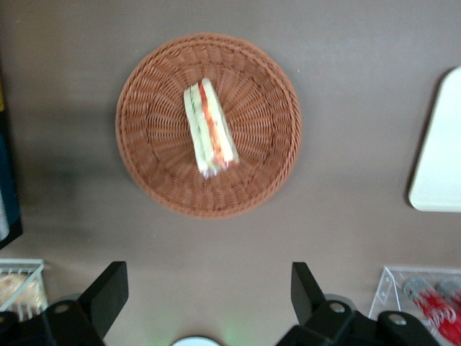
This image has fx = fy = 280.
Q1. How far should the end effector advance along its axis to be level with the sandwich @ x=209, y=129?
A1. About 0.254 m

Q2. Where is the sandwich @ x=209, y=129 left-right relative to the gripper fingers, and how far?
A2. Left by 0.020 m

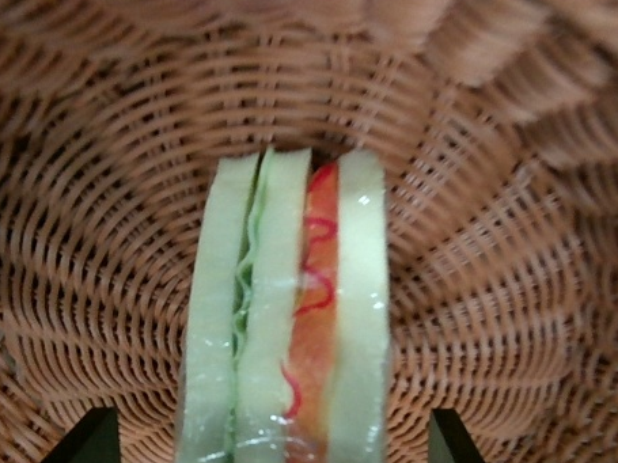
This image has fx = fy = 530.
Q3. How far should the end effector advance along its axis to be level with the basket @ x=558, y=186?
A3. About 0.006 m

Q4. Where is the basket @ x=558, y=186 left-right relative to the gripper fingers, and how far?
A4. Right by 0.085 m

